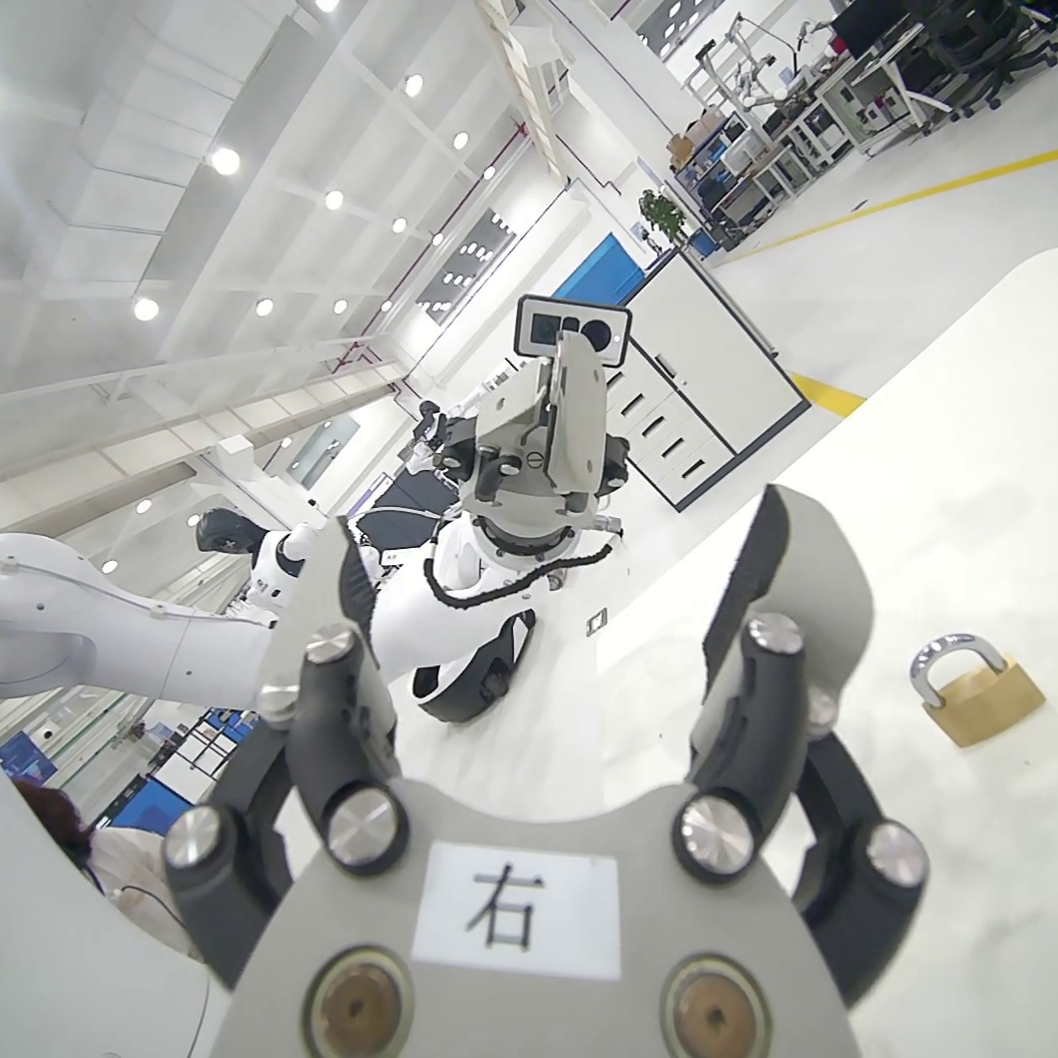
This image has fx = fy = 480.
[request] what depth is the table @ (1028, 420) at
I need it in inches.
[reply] 12.2 in.
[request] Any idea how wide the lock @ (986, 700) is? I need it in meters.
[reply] 0.042 m.
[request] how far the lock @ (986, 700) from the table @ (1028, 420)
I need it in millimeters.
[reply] 222 mm.
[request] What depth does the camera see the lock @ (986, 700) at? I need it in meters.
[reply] 0.205 m.
